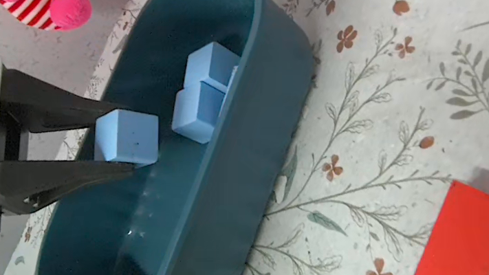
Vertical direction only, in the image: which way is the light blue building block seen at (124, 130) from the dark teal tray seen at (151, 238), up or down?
Up

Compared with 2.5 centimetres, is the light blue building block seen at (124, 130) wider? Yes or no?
Yes

